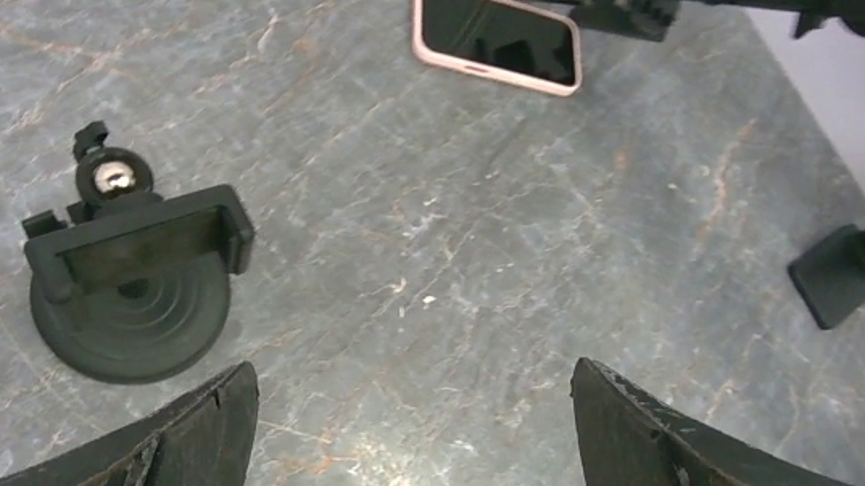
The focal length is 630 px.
Operator: Please find the distance between the phone and the gripper's fingertips. Round it. Tell me briefly.
Robot: Straight-line range from the fingertips to the phone: 17 in.
